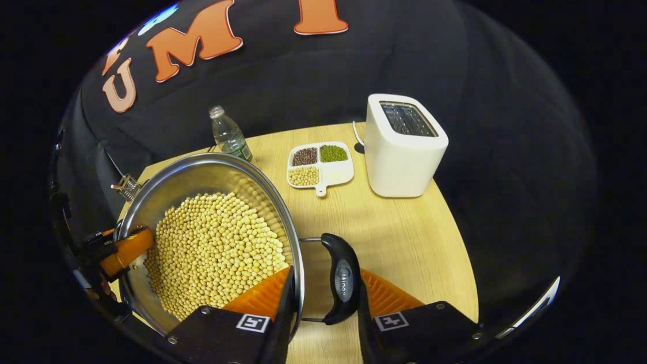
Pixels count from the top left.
closer to viewer the spot at (242, 79) vs the spot at (282, 257): The spot at (282, 257)
the spot at (300, 122) depth (from camera): 27.2 in
camera range to the spot at (337, 76): 22.5 in
the spot at (454, 113) depth (from camera): 22.0 in
